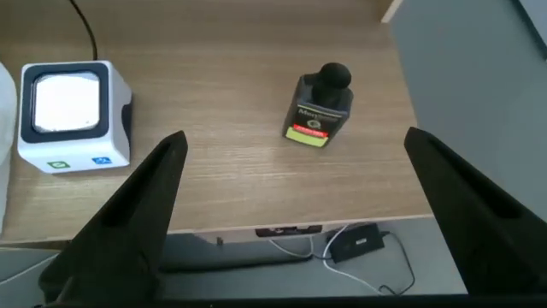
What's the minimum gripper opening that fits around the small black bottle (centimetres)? 6.4
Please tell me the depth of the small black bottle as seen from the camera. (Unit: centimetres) 30.7
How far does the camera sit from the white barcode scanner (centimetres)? 30.4
